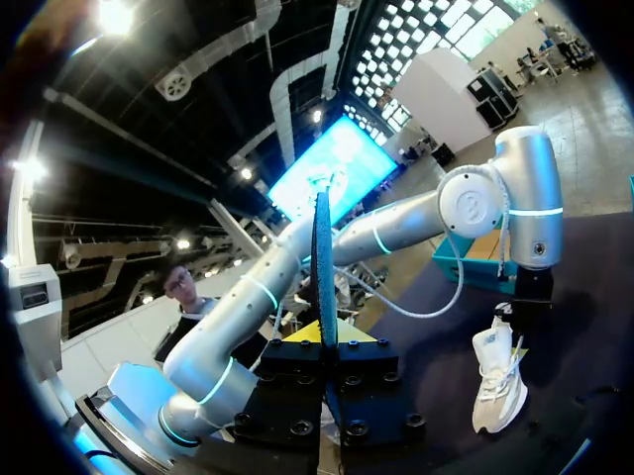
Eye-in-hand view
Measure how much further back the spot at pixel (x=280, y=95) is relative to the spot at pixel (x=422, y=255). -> 2.10 m
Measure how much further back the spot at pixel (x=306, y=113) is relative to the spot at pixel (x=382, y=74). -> 1.23 m
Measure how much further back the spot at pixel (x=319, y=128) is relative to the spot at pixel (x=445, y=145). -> 2.21 m
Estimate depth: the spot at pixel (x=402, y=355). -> 0.63 m
